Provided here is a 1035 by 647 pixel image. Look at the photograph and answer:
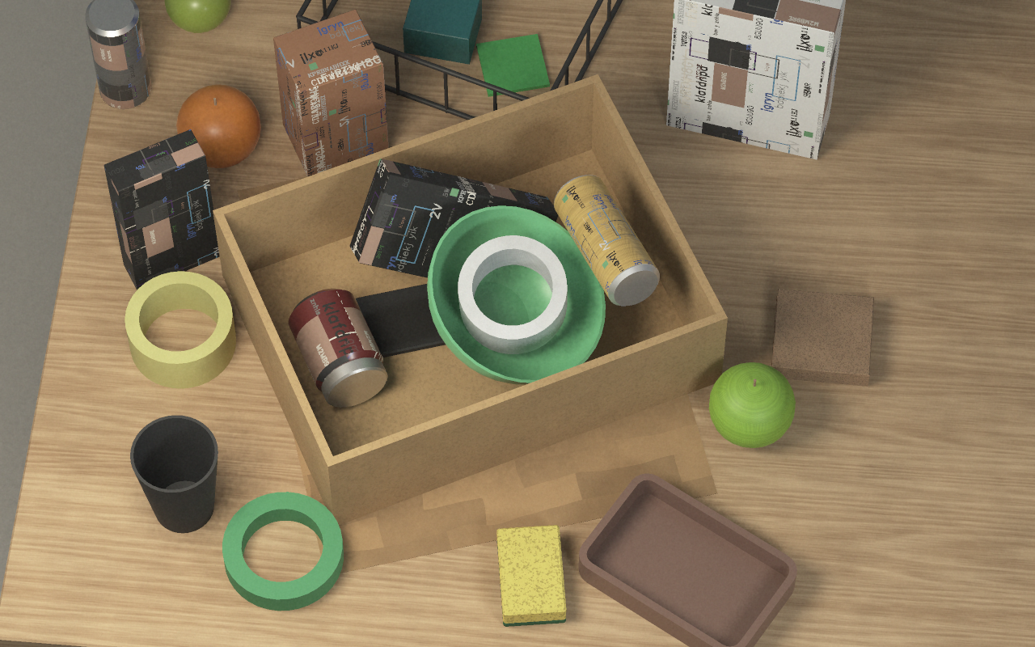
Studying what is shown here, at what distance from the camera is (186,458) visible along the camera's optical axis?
3133mm

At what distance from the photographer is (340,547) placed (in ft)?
10.181

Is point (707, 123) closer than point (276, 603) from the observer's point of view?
No

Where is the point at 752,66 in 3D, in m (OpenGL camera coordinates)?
(0.228, 0.249, -3.243)

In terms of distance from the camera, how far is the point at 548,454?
10.431 feet

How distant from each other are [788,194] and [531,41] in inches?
12.37

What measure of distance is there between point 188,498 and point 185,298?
0.858 ft

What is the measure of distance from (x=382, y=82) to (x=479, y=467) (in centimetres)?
39.3

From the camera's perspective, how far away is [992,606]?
3.098 metres

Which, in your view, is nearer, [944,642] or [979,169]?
[944,642]

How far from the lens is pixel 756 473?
316.9 centimetres

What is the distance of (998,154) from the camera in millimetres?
3353

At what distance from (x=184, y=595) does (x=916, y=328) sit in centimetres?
75.3

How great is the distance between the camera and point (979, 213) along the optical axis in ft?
10.883

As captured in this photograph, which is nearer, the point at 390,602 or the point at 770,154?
the point at 390,602

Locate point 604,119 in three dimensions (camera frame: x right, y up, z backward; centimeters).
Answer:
(8.5, 19.9, -326.1)

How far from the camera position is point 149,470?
3114 millimetres
